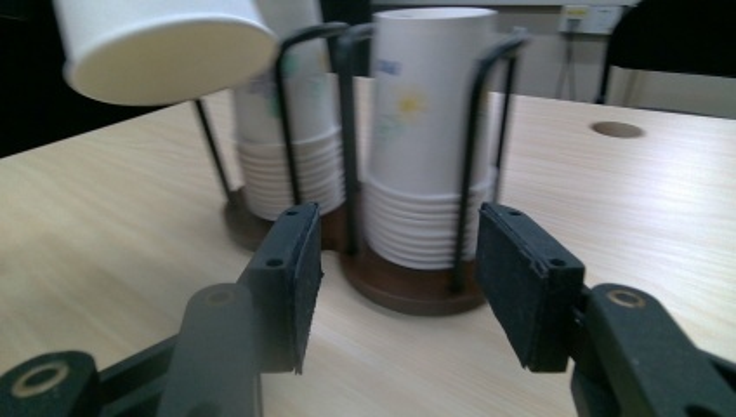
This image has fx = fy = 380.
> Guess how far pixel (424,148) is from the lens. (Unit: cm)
approximately 17.6 cm
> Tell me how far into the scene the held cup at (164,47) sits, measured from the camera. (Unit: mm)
approximately 124 mm
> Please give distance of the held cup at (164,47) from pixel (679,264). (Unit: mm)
approximately 282 mm
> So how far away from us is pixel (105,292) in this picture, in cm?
approximately 22.2 cm
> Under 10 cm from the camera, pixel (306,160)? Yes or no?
no
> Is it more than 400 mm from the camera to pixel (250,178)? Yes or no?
no
